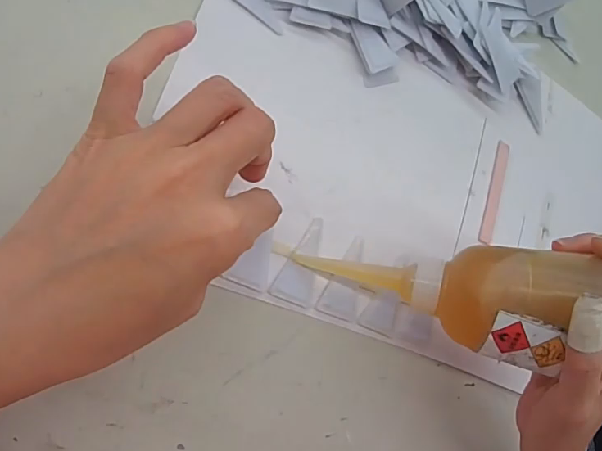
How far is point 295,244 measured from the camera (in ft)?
0.917

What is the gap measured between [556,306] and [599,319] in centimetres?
2.4

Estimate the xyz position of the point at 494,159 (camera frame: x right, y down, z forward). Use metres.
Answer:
(0.137, -0.046, 0.334)

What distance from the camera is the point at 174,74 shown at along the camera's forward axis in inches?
10.36

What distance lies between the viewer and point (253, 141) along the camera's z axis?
0.649ft

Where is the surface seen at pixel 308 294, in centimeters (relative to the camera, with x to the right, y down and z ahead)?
(0.4, 3.9, 28.1)

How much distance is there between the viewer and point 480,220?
329 mm

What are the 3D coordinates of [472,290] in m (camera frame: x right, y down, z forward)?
(0.083, 0.030, 0.231)

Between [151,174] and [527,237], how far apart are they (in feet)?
0.926

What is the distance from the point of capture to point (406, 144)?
30.7 cm

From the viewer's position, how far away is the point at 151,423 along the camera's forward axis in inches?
9.79

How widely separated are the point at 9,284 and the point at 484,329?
20.6cm

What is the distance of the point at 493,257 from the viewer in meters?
0.236

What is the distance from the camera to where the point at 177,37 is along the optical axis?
190mm

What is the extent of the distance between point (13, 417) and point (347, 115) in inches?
10.04

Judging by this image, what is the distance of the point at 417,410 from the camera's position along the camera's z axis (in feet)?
1.011
